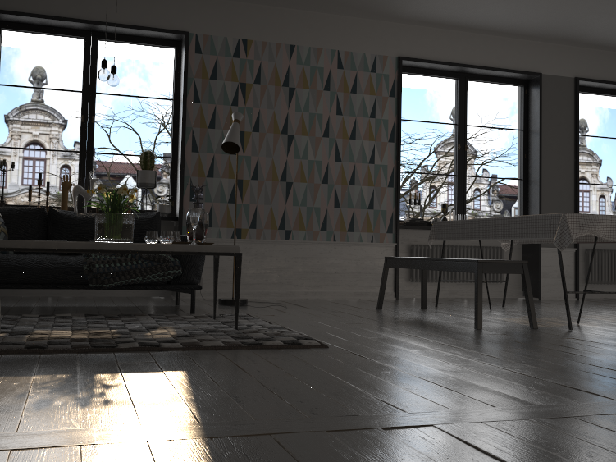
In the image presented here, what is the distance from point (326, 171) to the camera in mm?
7558

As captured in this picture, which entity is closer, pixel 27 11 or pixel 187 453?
pixel 187 453

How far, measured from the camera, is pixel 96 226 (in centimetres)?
427

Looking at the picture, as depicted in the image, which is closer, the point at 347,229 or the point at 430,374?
the point at 430,374

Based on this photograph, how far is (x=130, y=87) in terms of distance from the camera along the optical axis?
37194 millimetres

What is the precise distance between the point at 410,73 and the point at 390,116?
0.67m

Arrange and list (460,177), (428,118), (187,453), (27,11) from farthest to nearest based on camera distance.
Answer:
(428,118) > (460,177) > (27,11) > (187,453)

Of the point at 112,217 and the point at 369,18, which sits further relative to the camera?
the point at 369,18

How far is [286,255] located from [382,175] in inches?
53.9

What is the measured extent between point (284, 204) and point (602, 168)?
43.3m

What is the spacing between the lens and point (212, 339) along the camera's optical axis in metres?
3.71

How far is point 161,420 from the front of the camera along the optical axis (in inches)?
80.9

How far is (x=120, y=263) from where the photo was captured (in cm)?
525

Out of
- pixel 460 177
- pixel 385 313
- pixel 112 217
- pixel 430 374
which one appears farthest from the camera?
pixel 460 177

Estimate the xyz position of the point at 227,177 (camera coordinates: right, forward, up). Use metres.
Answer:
(-0.80, 7.24, 0.53)

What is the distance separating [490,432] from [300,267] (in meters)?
5.49

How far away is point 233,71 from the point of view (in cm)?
728

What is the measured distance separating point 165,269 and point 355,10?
369cm

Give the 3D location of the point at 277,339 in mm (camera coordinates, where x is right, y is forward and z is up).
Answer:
(-157, 3772, -558)

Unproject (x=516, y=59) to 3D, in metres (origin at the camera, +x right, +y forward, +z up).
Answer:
(2.41, 8.30, 1.98)

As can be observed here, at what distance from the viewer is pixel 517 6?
23.7ft

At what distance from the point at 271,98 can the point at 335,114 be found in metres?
0.70

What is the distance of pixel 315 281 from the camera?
24.6ft
